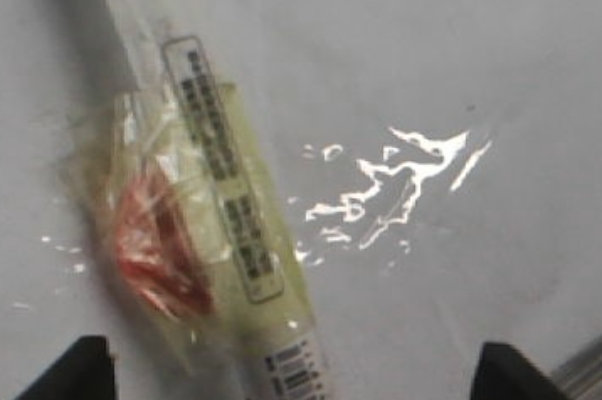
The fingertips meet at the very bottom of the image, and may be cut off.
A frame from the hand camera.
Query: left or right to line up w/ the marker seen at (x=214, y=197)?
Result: Left.
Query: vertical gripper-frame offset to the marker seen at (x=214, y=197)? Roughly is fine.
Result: Up 1 inch.
